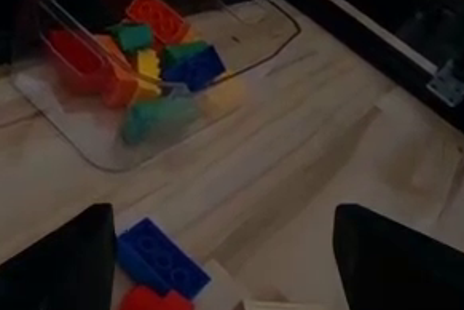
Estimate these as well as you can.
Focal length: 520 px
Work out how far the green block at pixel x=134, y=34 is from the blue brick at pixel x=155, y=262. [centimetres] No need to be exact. 26 centimetres
